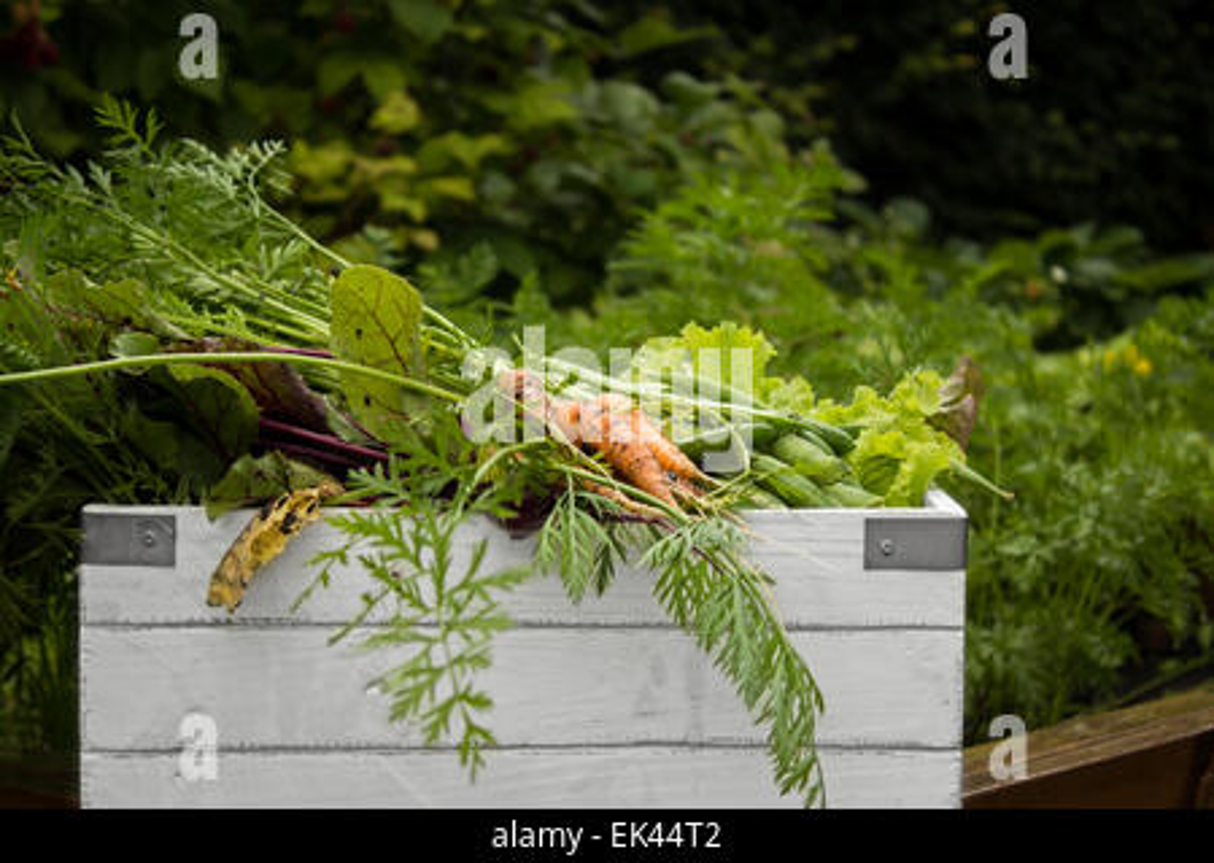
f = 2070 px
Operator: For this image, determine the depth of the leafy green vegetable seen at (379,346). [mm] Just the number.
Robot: 1170
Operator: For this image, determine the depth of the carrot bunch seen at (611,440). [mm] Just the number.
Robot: 1166
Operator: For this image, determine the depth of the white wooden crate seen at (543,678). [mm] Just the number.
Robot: 1163
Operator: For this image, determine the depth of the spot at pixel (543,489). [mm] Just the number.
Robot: 1145
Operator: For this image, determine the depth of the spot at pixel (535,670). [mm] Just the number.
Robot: 1162
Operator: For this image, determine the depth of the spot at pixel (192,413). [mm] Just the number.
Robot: 1175
